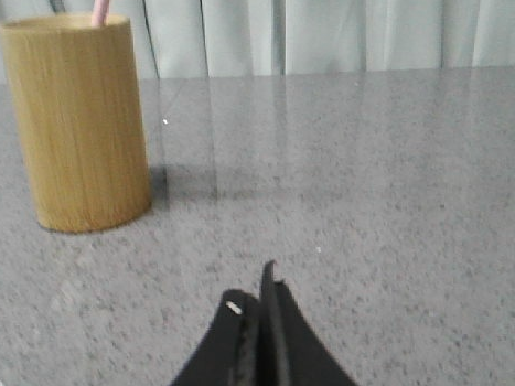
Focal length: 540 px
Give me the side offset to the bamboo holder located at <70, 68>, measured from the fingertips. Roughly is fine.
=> Left 11 centimeters.
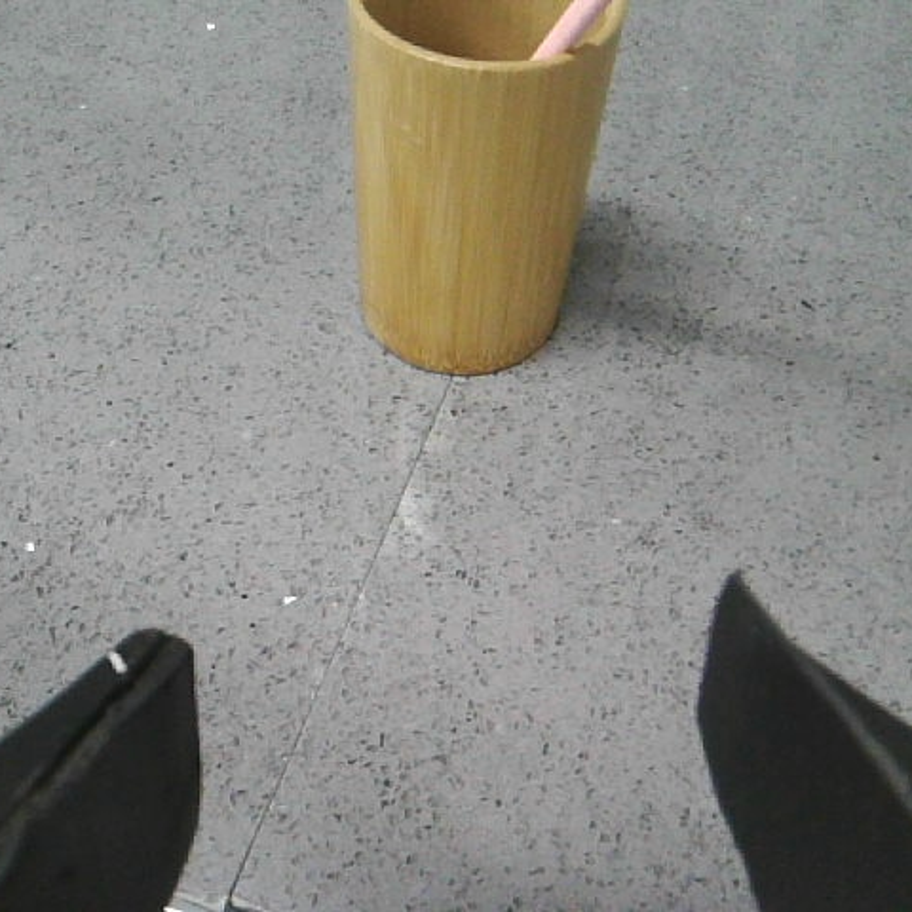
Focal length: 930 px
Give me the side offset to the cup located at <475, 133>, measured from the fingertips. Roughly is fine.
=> Right 1 centimeter.
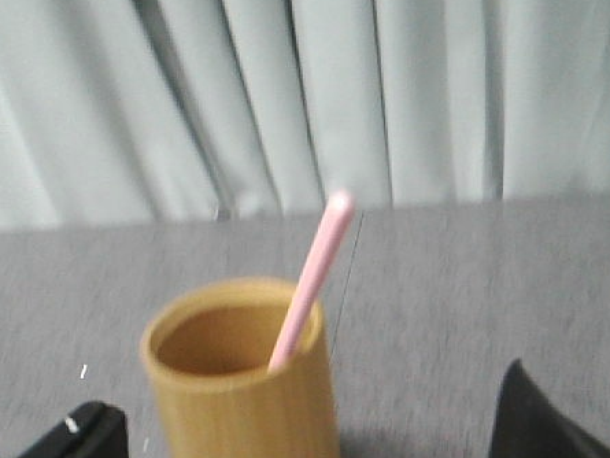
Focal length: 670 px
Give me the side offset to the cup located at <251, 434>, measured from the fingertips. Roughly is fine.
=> Left 2 centimeters.
